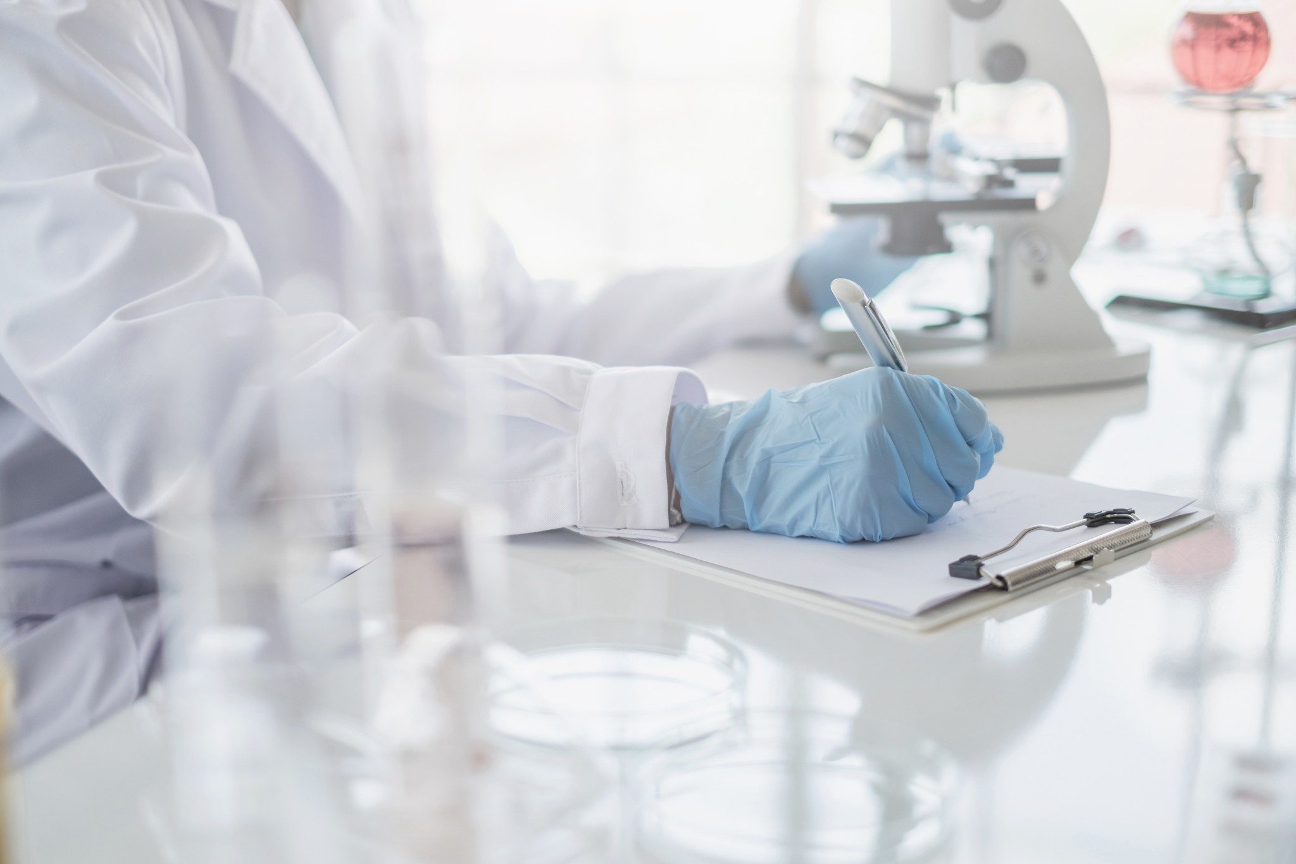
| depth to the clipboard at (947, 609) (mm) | 750 |
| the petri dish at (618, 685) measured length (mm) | 98 |
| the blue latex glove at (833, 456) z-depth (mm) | 822 |
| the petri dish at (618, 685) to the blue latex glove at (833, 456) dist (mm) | 196 |
